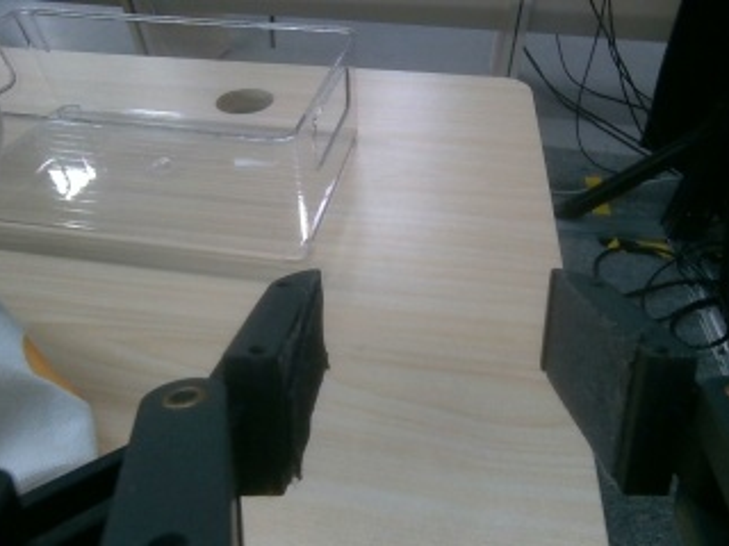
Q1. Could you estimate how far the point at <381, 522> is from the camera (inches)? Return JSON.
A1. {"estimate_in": 7.3}

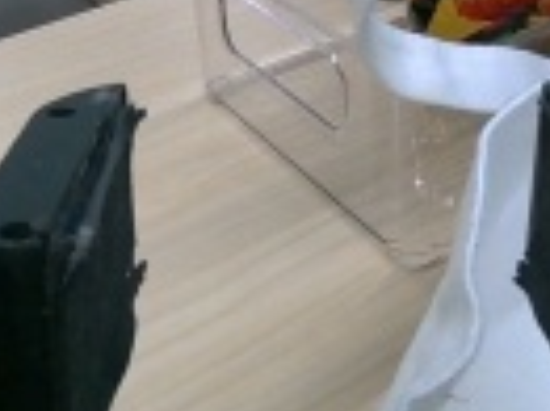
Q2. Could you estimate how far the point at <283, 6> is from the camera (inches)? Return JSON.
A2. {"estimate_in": 12.3}

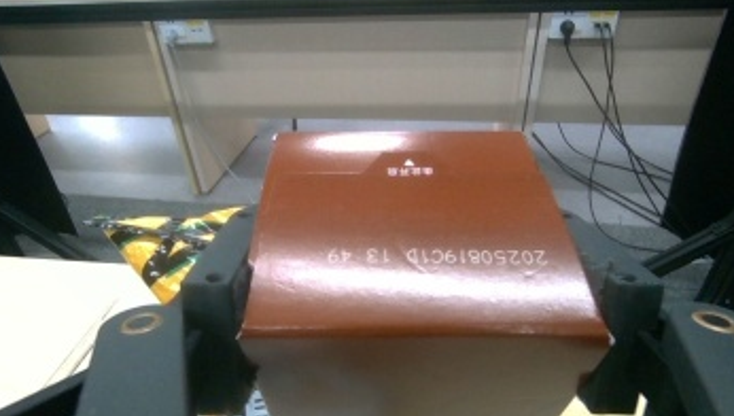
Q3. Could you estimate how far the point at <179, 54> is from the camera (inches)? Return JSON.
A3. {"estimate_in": 57.8}

